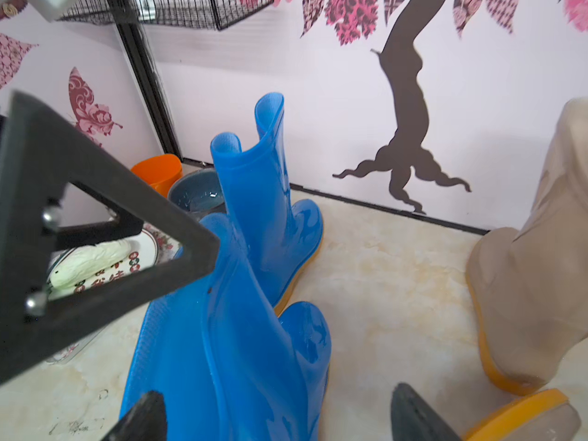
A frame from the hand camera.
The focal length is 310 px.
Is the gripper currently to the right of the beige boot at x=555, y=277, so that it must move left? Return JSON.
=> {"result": false}
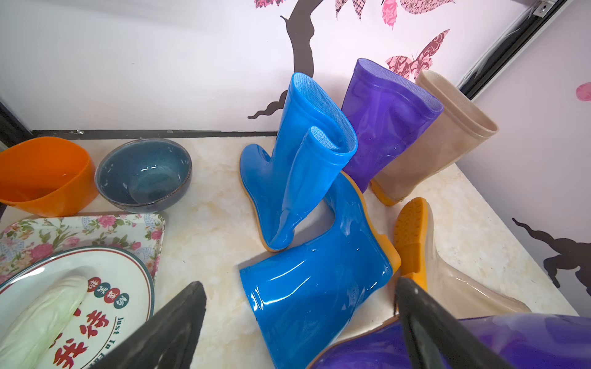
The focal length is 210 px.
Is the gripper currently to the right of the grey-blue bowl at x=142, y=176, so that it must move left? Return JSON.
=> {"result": true}
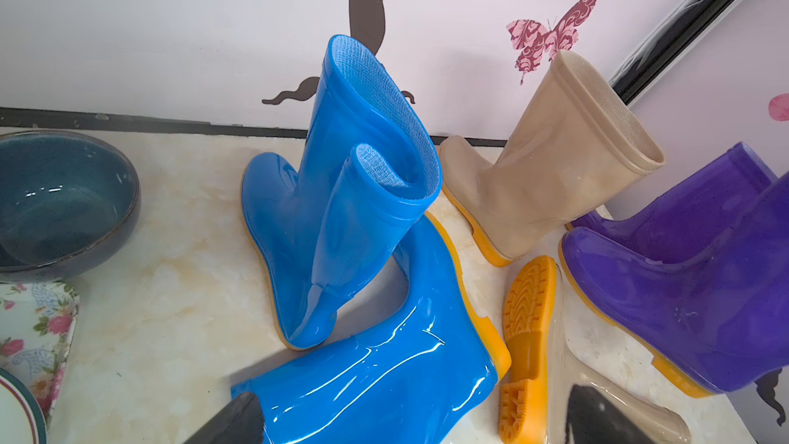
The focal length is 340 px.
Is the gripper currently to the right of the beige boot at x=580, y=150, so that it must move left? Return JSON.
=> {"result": false}
